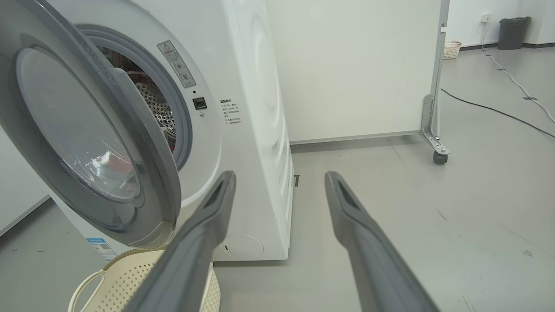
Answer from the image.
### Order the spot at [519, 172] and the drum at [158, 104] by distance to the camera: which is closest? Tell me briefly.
That would be the drum at [158, 104].

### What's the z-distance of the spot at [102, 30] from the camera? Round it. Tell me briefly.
0.37 metres or so.

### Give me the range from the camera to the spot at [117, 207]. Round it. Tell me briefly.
Estimated at 0.46 metres.

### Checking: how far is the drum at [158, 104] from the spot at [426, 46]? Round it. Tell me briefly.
About 0.91 metres.

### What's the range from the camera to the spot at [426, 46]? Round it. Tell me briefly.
I'd say 0.84 metres.

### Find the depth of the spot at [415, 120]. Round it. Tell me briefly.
I'd estimate 0.97 metres.

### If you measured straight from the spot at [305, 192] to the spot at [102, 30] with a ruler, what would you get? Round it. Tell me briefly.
That's roughly 0.72 metres.

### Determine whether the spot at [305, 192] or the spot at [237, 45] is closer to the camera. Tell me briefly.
I'd say the spot at [237, 45].

